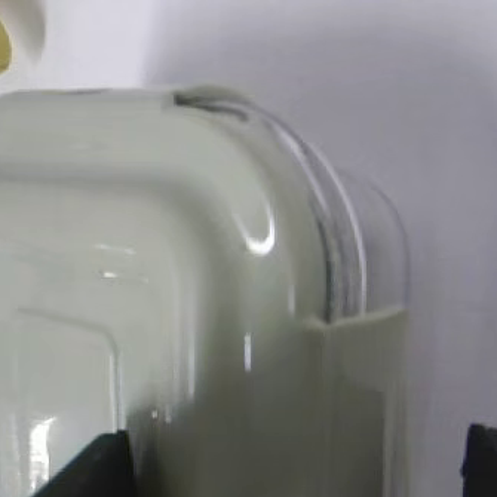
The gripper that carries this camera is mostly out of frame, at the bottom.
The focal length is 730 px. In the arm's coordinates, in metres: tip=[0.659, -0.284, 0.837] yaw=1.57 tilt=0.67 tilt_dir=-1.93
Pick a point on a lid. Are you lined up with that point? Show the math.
Lid: pixel (201, 341)
Going straight down, the gripper lands at: (298, 481)
Error right in the picture ≈ -0.005 m
Error up in the picture ≈ 0.026 m
Picture right, in the arm's axes = (cos(yaw), sin(yaw)) = (cos(1.57), sin(1.57)) = (0.001, 1.000)
Picture up, in the arm's axes = (-sin(yaw), cos(yaw)) = (-1.000, 0.001)
Move = error right × picture right + error up × picture up = -0.005 × (0.001, 1.000) + 0.026 × (-1.000, 0.001) = (-0.026, -0.005) m
New position = tip + move = (0.659, -0.284) + (-0.026, -0.005) = (0.633, -0.289) m
Length of the move = √((-0.026)² + (-0.005)²) = 0.026 m
Lined up (within 0.02 m)? 0.026 ≥ 0.02, so no
